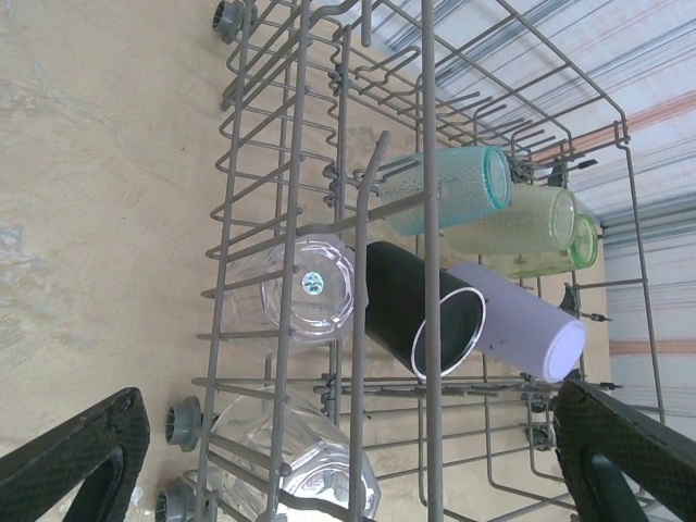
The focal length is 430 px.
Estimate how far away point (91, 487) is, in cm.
8.2
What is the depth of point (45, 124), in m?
0.286
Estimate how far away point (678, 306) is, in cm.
77.7
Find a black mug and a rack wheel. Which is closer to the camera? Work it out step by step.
Black mug: at (395, 321), depth ≈ 31.2 cm
Rack wheel: at (185, 415), depth ≈ 28.0 cm
Comparison: 28.0 < 31.2
Closer: rack wheel
